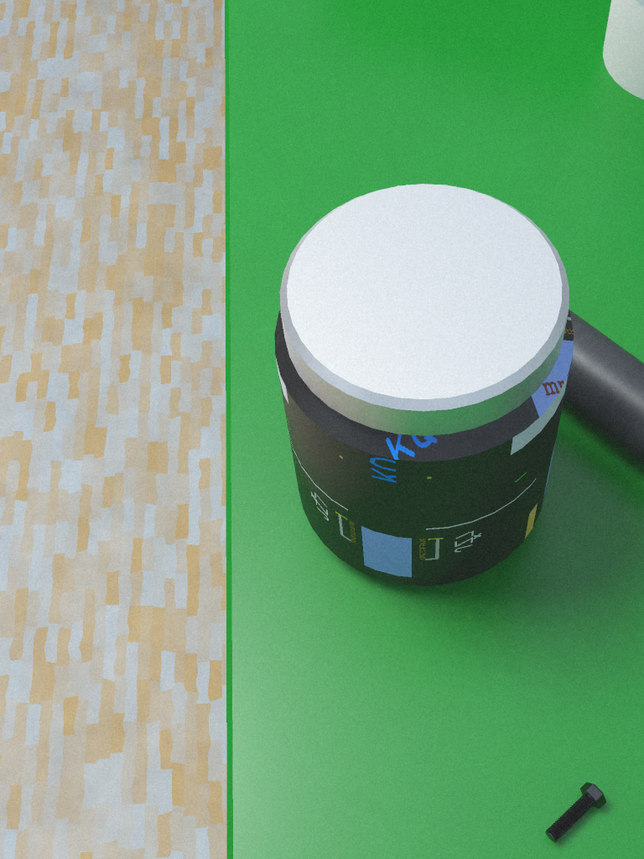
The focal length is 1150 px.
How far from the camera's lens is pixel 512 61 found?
0.474 meters

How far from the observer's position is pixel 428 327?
0.921 ft

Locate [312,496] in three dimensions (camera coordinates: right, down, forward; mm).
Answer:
(-3, 19, 335)

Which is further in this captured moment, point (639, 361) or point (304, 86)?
point (304, 86)

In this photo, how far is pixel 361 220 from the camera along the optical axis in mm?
300

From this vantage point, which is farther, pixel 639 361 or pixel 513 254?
pixel 639 361

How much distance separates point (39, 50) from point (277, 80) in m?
1.388

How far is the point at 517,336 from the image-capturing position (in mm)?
277

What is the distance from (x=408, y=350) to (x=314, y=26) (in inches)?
10.47

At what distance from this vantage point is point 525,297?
0.930 feet

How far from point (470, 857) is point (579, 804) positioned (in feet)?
0.107

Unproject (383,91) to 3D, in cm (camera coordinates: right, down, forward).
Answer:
(2.5, -13.8, 47.0)

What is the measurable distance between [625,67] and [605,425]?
17.0 centimetres

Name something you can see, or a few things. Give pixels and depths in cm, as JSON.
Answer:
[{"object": "jar", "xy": [423, 379], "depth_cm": 27.3}]

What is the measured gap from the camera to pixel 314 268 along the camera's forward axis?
0.293 m

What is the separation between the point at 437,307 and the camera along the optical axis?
0.284 metres

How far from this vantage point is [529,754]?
324mm

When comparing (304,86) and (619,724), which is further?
(304,86)
